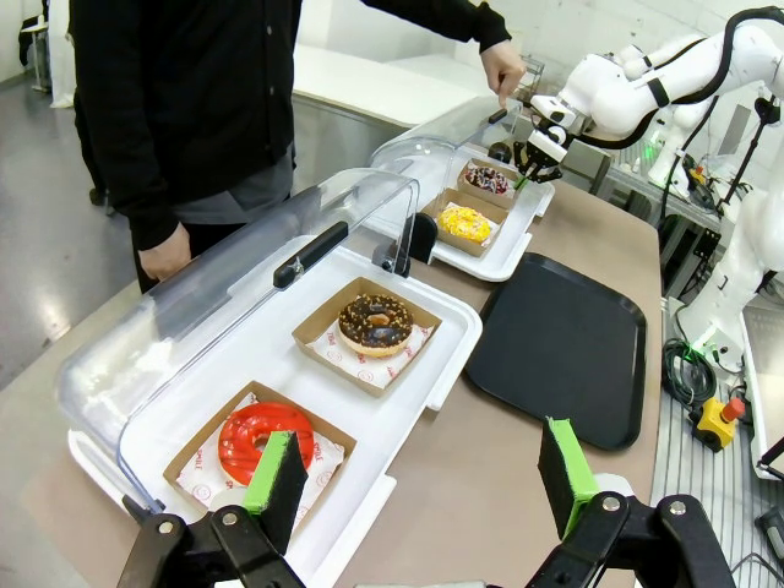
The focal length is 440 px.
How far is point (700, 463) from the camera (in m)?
0.653
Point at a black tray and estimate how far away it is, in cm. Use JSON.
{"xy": [559, 352], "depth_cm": 60.8}
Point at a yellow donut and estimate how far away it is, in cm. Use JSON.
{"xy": [461, 221], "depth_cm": 74.2}
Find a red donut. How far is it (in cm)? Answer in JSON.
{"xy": [254, 422], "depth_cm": 41.1}
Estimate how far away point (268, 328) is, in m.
0.537
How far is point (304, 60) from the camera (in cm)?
149.8
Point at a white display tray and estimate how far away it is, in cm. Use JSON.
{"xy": [260, 352], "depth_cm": 50.8}
